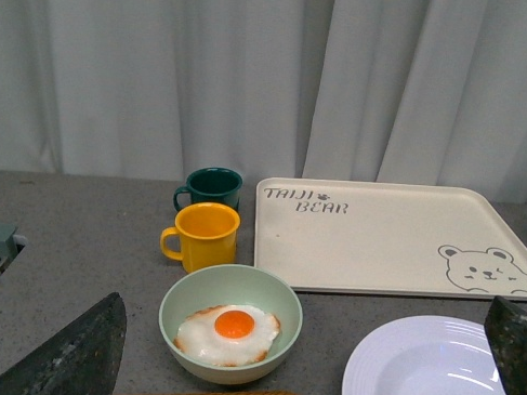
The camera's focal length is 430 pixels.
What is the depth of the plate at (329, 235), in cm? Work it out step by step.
Actual span ≈ 38.5 cm
Edges: (255, 233), (523, 244)
Span in pixels = √((523 − 255)² + (244 − 233)²) = 268 px
Distance from the camera = focal length × actual span / span in pixels = 430 × 38.5 / 268 = 61.8 cm
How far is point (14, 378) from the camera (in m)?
0.070
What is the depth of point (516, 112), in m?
0.639
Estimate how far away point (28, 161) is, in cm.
72.6
